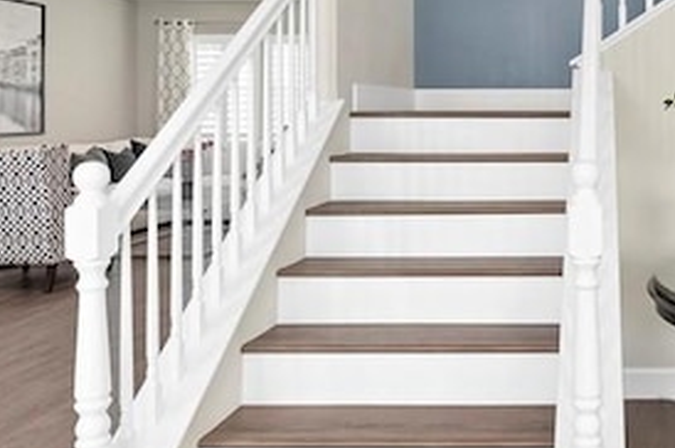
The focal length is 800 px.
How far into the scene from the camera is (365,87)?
3.62 metres

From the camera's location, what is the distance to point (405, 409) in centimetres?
239

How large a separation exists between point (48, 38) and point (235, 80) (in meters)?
7.10

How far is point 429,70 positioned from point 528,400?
2644 millimetres

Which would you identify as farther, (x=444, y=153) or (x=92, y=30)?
(x=92, y=30)

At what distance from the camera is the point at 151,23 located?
10.1m

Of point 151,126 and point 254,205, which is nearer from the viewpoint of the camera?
point 254,205

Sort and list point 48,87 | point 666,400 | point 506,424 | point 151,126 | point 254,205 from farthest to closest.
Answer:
point 151,126 → point 48,87 → point 666,400 → point 254,205 → point 506,424

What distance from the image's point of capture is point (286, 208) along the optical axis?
9.27 feet

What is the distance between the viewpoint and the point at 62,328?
483cm

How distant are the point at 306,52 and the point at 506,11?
68.5 inches

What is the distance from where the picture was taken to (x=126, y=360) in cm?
212

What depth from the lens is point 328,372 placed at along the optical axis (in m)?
2.47

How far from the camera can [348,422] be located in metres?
2.34

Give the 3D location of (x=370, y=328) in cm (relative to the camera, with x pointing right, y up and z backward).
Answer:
(12, -33, -265)

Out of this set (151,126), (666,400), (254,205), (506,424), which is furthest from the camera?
(151,126)

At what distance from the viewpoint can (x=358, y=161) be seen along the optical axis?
10.7ft

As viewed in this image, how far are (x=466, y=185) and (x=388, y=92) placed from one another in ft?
3.10

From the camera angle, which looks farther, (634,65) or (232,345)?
(634,65)

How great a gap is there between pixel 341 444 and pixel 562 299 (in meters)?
0.74

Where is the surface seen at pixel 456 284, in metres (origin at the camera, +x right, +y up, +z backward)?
(0.40, -0.19, -2.63)

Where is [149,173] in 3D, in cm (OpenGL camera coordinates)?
(-45, 13, -203)

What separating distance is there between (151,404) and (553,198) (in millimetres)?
1673
